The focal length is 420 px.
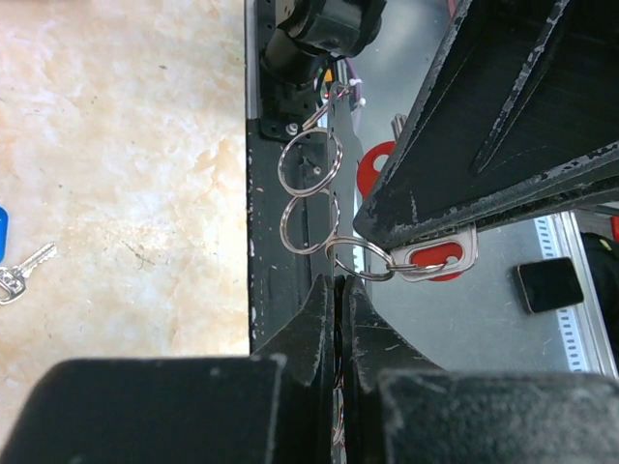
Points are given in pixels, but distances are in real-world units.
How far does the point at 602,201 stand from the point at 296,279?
0.327m

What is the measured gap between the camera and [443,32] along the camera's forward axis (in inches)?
27.03

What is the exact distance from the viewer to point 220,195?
1.353 ft

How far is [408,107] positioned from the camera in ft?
1.908

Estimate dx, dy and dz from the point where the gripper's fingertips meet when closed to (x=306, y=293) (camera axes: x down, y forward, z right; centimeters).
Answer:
(4.2, 27.1, -1.4)

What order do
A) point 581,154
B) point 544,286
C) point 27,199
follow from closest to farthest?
point 581,154 → point 27,199 → point 544,286

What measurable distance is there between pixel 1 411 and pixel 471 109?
34.3 centimetres

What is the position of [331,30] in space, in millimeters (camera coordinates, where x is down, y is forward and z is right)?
(-185, 381, 20)

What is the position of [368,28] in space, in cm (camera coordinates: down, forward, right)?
(-19.1, 38.8, 5.5)

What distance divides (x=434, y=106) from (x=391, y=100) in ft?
1.579

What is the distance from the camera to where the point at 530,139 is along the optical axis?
103mm

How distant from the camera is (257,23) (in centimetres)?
49.5

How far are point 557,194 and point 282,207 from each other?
343 mm

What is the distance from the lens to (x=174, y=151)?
0.406 metres

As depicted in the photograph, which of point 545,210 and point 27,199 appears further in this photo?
point 27,199

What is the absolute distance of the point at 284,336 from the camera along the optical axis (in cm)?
9.2

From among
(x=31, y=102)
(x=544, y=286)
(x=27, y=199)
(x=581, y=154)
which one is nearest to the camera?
(x=581, y=154)

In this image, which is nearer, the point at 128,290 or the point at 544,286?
the point at 128,290

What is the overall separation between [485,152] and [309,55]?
14.63 inches

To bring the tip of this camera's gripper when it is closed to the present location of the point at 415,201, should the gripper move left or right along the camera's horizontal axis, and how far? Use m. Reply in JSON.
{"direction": "right", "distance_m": 0.018}

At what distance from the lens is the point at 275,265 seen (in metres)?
0.414

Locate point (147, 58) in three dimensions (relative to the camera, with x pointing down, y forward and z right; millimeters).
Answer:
(-172, 423, -159)

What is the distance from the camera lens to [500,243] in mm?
581

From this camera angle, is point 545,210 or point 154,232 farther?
point 154,232

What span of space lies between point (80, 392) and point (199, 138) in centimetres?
41.2

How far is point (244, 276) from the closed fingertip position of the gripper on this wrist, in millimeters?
261

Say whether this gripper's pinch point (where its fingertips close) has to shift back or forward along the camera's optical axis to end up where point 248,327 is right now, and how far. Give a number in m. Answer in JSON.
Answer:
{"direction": "forward", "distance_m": 0.236}
